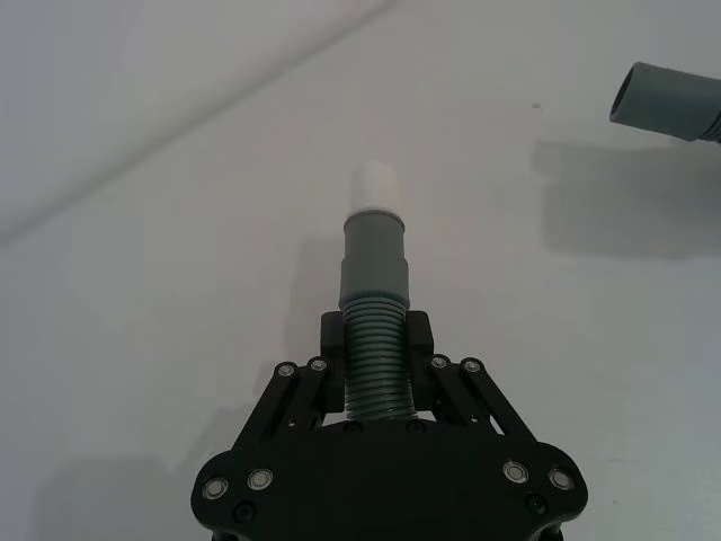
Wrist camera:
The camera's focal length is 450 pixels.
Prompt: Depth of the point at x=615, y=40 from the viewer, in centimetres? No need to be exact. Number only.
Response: 28

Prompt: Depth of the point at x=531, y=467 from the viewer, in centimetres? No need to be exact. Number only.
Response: 10

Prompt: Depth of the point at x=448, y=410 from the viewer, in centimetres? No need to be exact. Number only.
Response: 13

